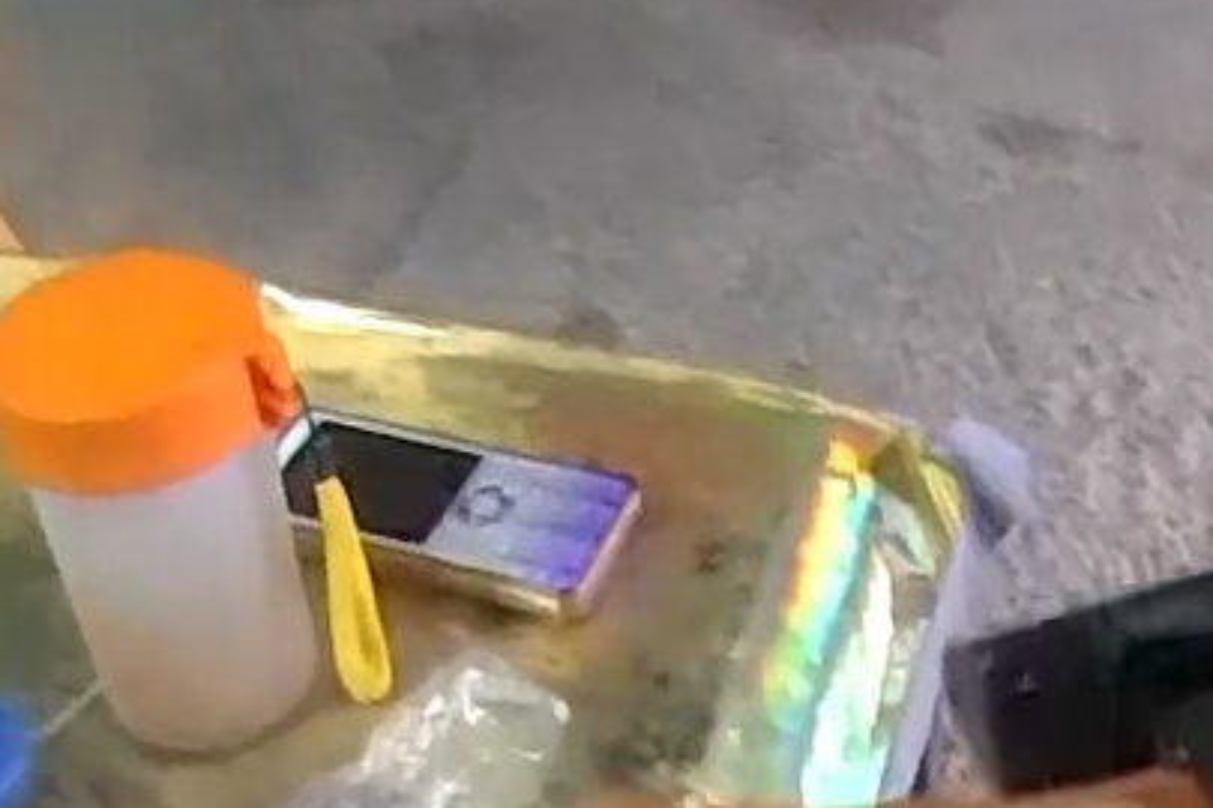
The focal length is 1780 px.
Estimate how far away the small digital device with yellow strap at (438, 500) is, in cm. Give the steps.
Endpoints: (280, 459), (628, 532)
Actual size ≈ 11.2 cm
Size in the image = √((628 - 280)² + (532 - 459)²) = 356 px
Distance = focal length × actual size / size in the image = 1780 × 11.2 / 356 = 56.0 cm
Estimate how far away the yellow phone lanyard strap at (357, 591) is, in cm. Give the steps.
Endpoints: (334, 474), (365, 705)
Actual size ≈ 6.4 cm
Size in the image = √((365 - 334)² + (705 - 474)²) = 233 px
Distance = focal length × actual size / size in the image = 1780 × 6.4 / 233 = 48.9 cm
